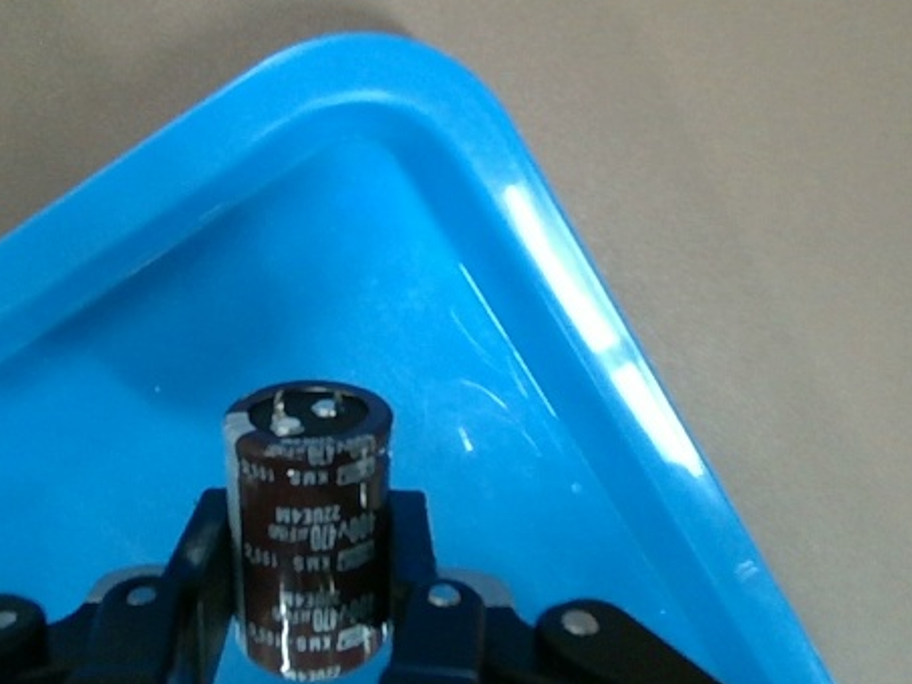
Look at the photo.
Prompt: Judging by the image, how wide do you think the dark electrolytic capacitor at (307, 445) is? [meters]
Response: 0.026 meters.

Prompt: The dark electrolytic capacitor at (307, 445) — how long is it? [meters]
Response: 0.052 meters.

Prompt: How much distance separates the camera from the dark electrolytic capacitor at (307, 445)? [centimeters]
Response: 12.6 centimeters.

